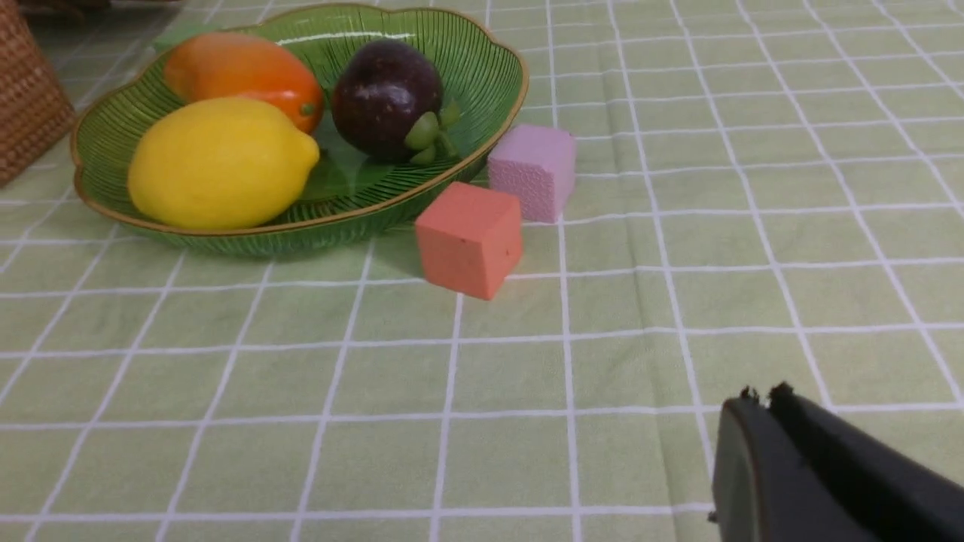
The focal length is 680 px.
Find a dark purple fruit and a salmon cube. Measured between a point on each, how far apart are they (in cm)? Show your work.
Dark purple fruit: at (389, 117), depth ≈ 36.4 cm
Salmon cube: at (470, 223), depth ≈ 30.1 cm
Offset across the image ≈ 7.6 cm
Depth offset = 36.4 - 30.1 = 6.3 cm
Total distance = sqrt(offset across the image^2 + depth offset^2) = sqrt(7.6^2 + 6.3^2) = 9.9 cm
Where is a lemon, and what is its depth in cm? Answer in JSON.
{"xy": [226, 159], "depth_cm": 31.8}
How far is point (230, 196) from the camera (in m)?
0.32
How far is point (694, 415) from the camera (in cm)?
26.7
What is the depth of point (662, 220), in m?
0.35
